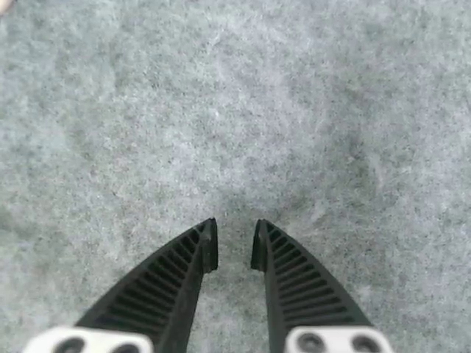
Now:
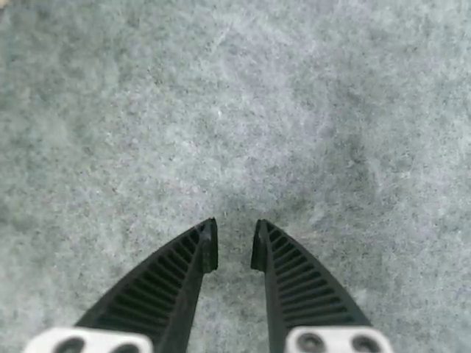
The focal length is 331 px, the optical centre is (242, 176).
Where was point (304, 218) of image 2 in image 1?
[305, 216]
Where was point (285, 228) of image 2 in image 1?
[287, 227]
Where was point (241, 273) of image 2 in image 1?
[244, 274]
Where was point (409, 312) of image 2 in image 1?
[415, 307]
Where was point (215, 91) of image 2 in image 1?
[212, 92]
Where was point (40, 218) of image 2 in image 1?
[42, 224]
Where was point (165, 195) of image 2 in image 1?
[165, 197]
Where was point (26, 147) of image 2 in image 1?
[26, 155]
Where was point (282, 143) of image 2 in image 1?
[281, 142]
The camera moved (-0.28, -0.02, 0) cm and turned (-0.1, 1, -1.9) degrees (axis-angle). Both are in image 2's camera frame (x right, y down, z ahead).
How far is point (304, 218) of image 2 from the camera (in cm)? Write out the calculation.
In image 1: (305, 216)
Lens distortion: small
Without the rotation = (305, 216) rotated by (0.1, -1, 1.9) degrees = (298, 217)
Parallax in x = 298 − 304 = -6 px, too small to triangulate
Depth ≈ 15.4 cm
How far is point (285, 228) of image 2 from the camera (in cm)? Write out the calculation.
In image 1: (287, 227)
Lens distortion: small
Without the rotation = (287, 227) rotated by (0.1, -1, 1.9) degrees = (279, 228)
Parallax in x = 279 − 285 = -6 px, too small to triangulate
Depth ≈ 15.2 cm
